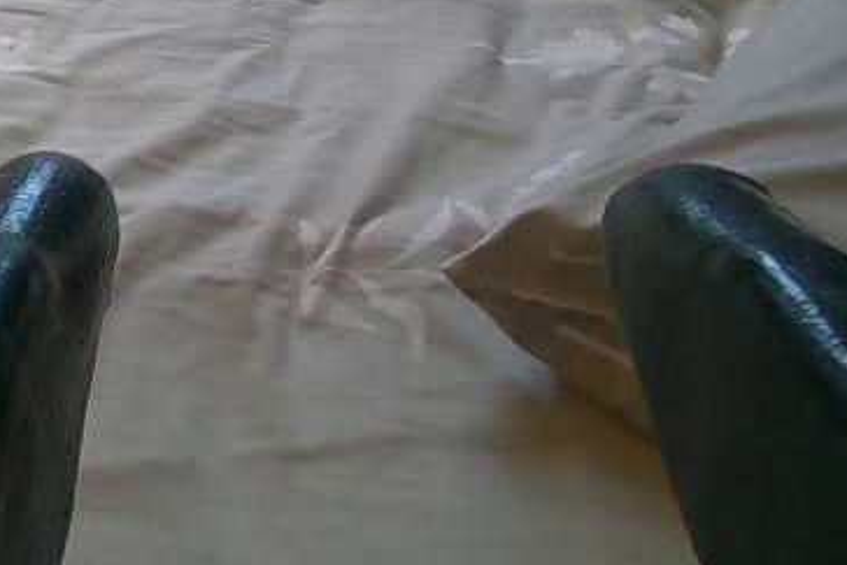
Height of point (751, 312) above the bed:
29.6 centimeters
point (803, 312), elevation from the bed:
29.9 centimeters
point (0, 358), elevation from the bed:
30.0 centimeters
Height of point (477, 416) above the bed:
0.0 centimeters
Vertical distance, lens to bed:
35.5 centimeters
